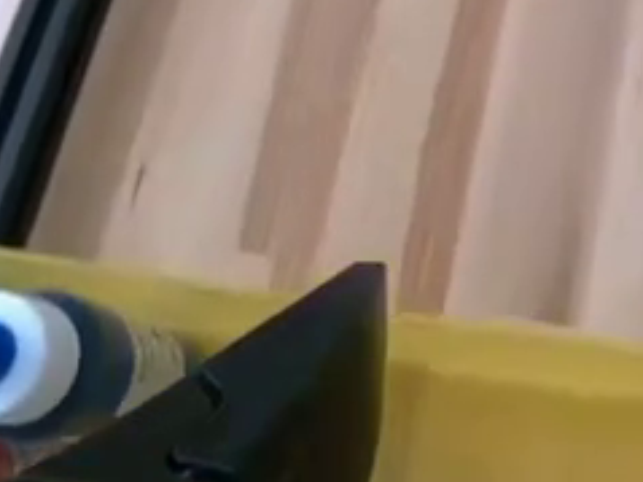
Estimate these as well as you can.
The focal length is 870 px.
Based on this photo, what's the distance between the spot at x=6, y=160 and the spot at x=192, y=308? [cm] 9.4
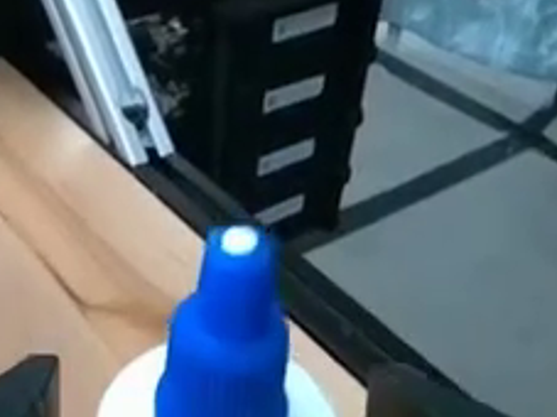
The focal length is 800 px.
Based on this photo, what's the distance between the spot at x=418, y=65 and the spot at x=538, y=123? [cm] 39.3
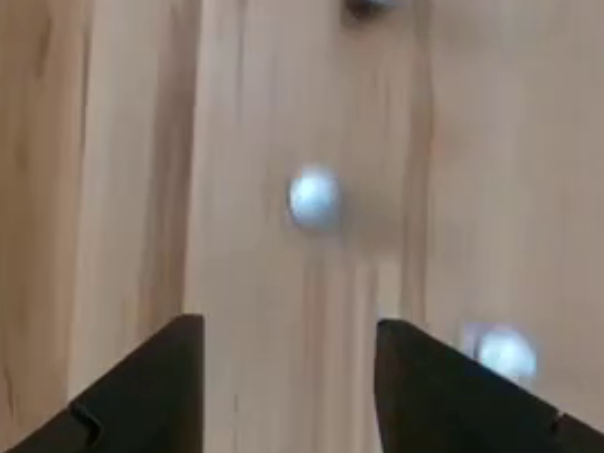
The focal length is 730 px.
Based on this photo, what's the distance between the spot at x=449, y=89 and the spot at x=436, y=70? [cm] 0.9
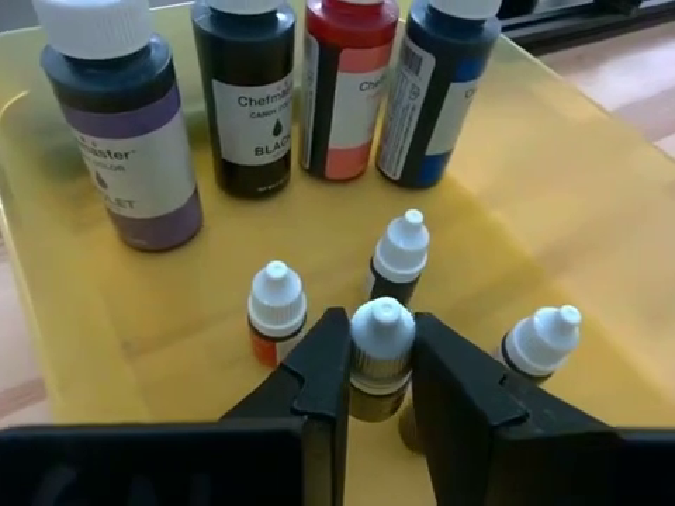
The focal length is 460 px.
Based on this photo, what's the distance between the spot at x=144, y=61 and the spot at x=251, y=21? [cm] 3.7
